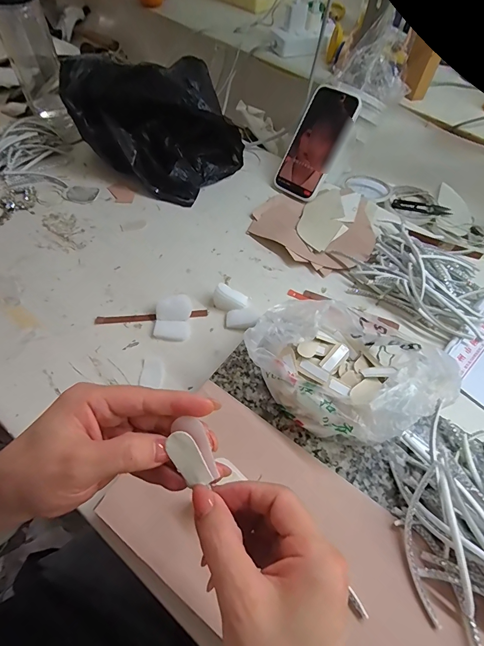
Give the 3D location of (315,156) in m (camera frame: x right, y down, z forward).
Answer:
(0.120, -0.270, 0.574)

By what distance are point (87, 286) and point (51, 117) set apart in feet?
1.406

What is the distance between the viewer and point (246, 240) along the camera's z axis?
21.49 inches

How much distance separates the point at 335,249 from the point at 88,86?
0.436m

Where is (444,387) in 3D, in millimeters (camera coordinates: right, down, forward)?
(192, 61, 333)

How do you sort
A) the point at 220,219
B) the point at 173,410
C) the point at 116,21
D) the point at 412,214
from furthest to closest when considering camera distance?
1. the point at 116,21
2. the point at 412,214
3. the point at 220,219
4. the point at 173,410

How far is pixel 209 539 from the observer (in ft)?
0.621

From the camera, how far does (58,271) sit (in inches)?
19.12

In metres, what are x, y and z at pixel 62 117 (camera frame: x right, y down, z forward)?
(-0.349, -0.401, 0.688)

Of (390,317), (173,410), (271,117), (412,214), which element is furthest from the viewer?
(271,117)

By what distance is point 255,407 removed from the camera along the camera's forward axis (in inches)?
14.55

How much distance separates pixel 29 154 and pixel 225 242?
38.9cm

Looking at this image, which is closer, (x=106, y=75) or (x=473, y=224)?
(x=106, y=75)

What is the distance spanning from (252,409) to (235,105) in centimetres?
66.5

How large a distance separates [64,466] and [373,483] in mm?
273

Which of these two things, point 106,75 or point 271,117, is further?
point 271,117

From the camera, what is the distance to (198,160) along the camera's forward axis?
0.606 meters

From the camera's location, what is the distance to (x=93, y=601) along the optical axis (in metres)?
0.365

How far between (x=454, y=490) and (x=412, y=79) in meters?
0.658

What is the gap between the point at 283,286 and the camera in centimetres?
49.7

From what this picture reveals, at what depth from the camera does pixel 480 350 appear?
0.451 metres

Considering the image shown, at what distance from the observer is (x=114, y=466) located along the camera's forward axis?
7.79 inches

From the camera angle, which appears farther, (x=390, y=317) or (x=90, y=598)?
(x=390, y=317)
